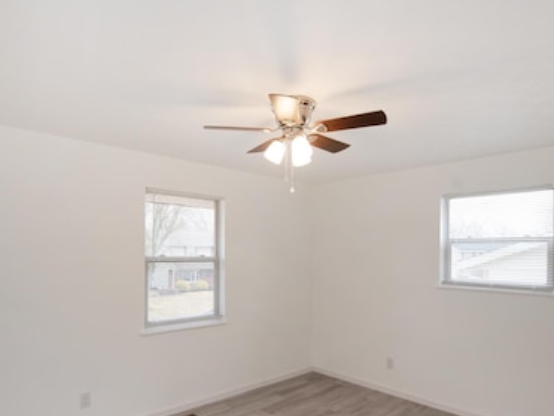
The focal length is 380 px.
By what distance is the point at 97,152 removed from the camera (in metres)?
3.10

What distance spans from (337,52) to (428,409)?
3502 mm

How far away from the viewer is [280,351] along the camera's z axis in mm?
4430

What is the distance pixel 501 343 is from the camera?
11.3ft

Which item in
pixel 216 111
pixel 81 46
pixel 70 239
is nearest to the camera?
pixel 81 46

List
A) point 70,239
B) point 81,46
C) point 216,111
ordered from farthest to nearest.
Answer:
1. point 70,239
2. point 216,111
3. point 81,46

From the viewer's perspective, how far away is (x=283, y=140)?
2315 mm

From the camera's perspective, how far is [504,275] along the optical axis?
11.7ft

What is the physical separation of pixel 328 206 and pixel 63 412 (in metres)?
3.51

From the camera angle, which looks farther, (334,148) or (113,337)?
(113,337)

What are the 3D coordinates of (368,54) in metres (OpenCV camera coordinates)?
(0.39, -0.67, 1.83)

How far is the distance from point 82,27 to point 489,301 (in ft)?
12.2

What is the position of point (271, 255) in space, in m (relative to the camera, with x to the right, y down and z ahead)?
(-0.08, 0.58, 4.46)

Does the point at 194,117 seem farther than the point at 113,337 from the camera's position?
No

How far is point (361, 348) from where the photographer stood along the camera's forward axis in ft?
14.3

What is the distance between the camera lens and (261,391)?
4030 millimetres

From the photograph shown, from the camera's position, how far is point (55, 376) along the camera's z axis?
2679 millimetres

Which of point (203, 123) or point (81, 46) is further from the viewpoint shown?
point (203, 123)

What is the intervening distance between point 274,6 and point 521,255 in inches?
124

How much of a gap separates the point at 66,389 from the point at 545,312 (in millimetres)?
3933

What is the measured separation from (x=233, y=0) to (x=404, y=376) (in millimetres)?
3888

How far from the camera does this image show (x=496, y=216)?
3697mm

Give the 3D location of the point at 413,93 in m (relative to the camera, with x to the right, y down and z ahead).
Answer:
(0.73, -0.61, 2.25)
